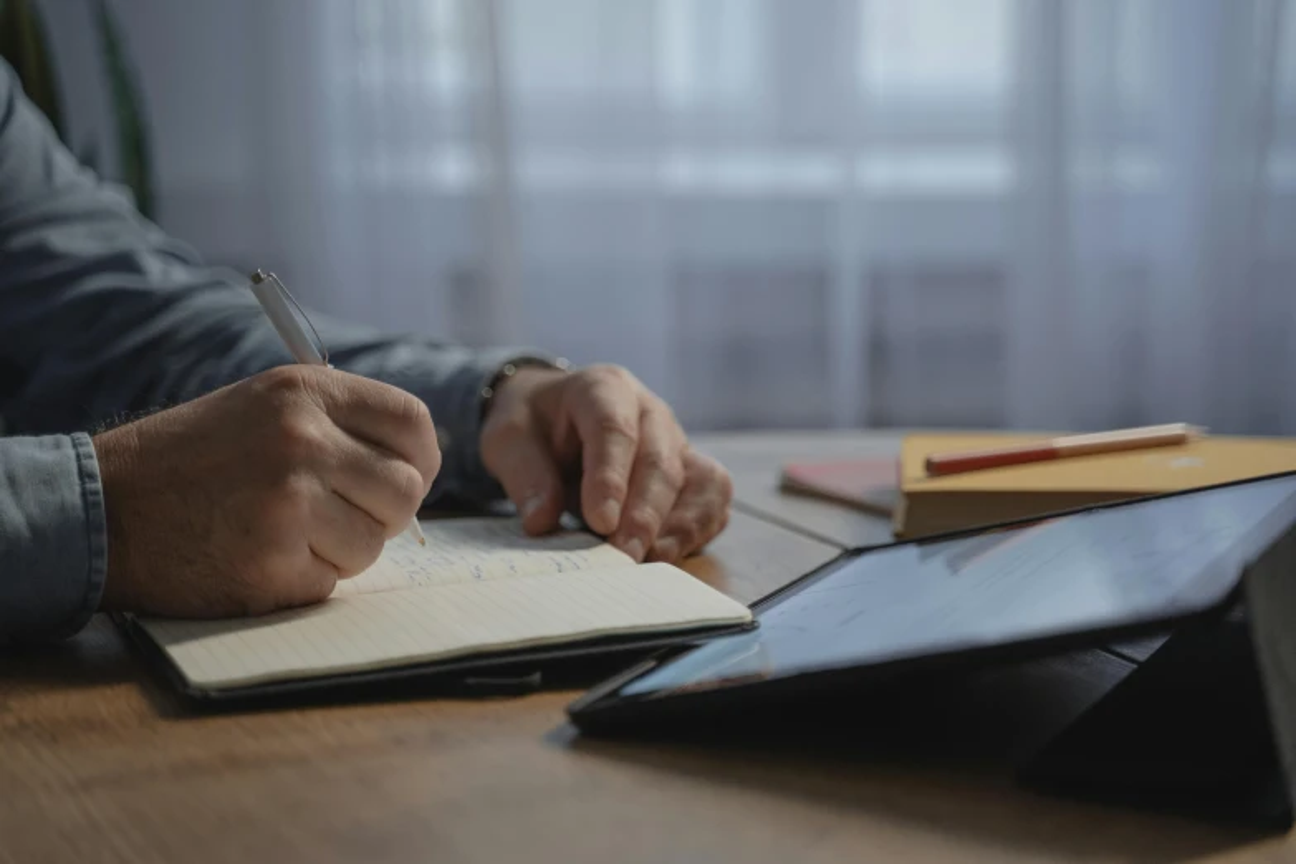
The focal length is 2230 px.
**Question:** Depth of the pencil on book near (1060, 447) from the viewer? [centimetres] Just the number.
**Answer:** 103.4

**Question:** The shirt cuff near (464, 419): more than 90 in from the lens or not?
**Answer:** No.

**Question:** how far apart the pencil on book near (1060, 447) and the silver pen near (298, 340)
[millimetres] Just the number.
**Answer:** 359

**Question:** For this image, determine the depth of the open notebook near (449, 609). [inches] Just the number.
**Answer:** 31.3

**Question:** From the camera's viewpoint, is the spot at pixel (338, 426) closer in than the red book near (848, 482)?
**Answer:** Yes.

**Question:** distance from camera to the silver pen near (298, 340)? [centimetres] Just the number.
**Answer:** 90.7

